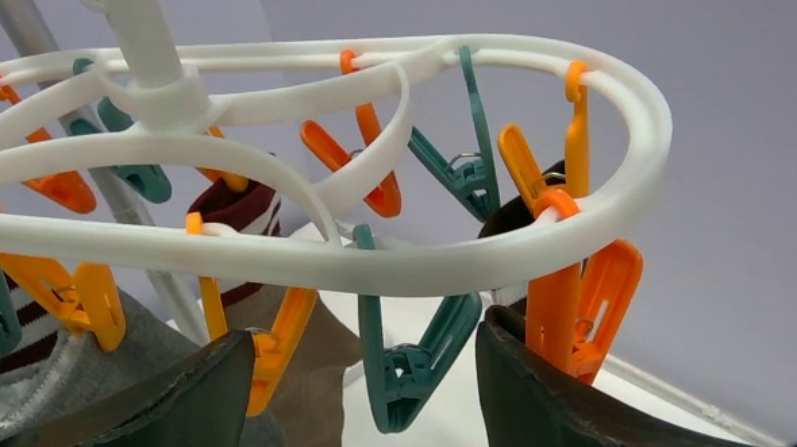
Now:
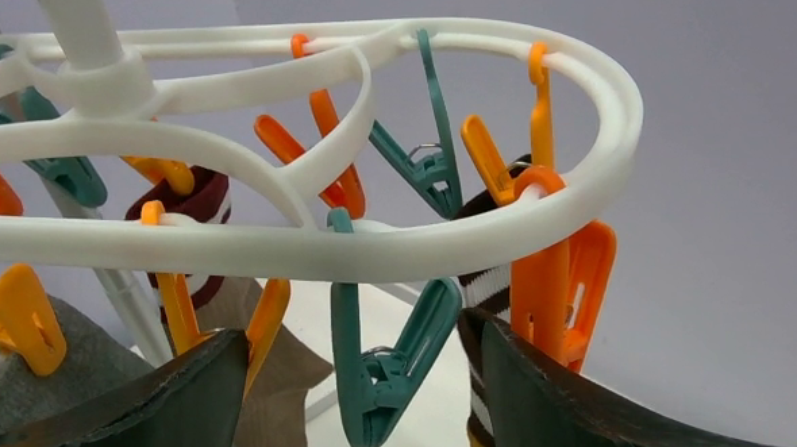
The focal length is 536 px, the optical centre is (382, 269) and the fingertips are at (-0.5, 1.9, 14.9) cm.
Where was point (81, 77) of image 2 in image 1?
[147, 94]
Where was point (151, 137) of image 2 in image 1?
[206, 150]
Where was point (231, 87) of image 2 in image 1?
[281, 101]
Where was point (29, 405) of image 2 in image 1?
[102, 377]
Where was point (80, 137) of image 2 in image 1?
[144, 147]
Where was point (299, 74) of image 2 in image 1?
[345, 90]
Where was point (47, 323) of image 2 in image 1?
[114, 303]
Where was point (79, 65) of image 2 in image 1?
[145, 83]
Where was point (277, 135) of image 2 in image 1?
[322, 141]
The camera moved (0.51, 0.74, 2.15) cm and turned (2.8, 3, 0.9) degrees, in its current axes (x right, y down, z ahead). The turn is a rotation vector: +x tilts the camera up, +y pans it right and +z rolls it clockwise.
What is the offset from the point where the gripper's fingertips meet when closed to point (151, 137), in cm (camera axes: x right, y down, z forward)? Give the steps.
Match in image 1: (206, 150)
Lens distortion: small
With the camera's turn undone = (206, 150) rotated by (-2.8, -3, -0.9) degrees = (175, 178)
Parallax in y = 178 - 137 = 41 px
Pixels from centre = 178 - 269 = -91 px
Depth = (focal length · move down - pixels from centre · move ahead) / parallax = (536 · 0.74 - (-91) · 2.15) / 41 = (396.64 - (-195.65)) / 41 = 592.29 / 41 = 14.4 cm
Right of the camera = (x - centre x) · depth / focal length = (151 - 382) · 14.4 / 536 = -6.2 cm
Down from the camera = (y - centre y) · depth / focal length = (137 - 269) · 14.4 / 536 = -3.5 cm
From the fingertips = (right, down, depth) - fingertips = (-6.2, -3.5, 14.4) - (-0.5, 1.9, 14.9) = (-5.7, -5.4, -0.5) cm
Would the fingertips close on that exact spot? no
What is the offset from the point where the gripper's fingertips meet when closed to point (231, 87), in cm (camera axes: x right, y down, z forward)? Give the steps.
Match in image 1: (281, 101)
Lens distortion: small
With the camera's turn undone = (281, 101) rotated by (-2.8, -3, -0.9) degrees = (251, 129)
Parallax in y = 129 - 87 = 42 px
Pixels from centre = 129 - 269 = -140 px
Depth = (focal length · move down - pixels from centre · move ahead) / parallax = (536 · 0.74 - (-140) · 2.15) / 42 = (396.64 - (-301)) / 42 = 697.64 / 42 = 16.6 cm
Right of the camera = (x - centre x) · depth / focal length = (231 - 382) · 16.6 / 536 = -4.7 cm
Down from the camera = (y - centre y) · depth / focal length = (87 - 269) · 16.6 / 536 = -5.6 cm
From the fingertips = (right, down, depth) - fingertips = (-4.7, -5.6, 16.6) - (-0.5, 1.9, 14.9) = (-4.2, -7.5, 1.7) cm
Would the fingertips close on that exact spot? no
